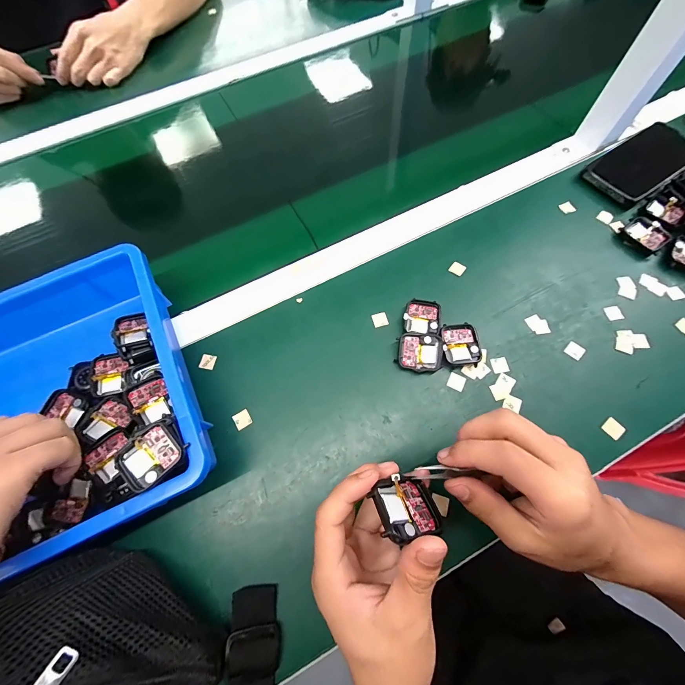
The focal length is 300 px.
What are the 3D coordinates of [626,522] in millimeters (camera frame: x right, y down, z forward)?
(208, 132, 222)

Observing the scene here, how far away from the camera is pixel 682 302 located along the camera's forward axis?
1.072 feet

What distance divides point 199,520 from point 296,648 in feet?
0.416

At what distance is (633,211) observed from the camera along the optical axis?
0.376m

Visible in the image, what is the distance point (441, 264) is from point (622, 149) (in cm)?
29.5

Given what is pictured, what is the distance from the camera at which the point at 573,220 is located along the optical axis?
1.242 feet

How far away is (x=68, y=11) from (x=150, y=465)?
102.1cm

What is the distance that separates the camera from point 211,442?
291mm

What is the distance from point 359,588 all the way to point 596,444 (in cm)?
24.9

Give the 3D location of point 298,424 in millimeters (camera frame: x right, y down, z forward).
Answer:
(-43, 81, 300)

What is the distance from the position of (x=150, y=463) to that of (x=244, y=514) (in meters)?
0.094

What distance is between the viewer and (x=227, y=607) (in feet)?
0.793

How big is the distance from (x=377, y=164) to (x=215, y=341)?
91.8 centimetres

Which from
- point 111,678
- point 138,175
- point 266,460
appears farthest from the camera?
point 138,175

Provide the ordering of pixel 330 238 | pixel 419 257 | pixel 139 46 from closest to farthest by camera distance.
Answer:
1. pixel 419 257
2. pixel 139 46
3. pixel 330 238

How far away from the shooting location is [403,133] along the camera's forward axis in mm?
791

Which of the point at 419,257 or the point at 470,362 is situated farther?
the point at 419,257

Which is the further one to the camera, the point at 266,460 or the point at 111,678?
the point at 266,460

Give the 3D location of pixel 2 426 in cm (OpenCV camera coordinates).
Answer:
(-24.1, 5.9, 21.5)

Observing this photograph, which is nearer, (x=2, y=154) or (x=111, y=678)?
(x=111, y=678)

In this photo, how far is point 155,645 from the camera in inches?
8.01

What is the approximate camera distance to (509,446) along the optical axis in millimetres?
188

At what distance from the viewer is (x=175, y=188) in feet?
2.860
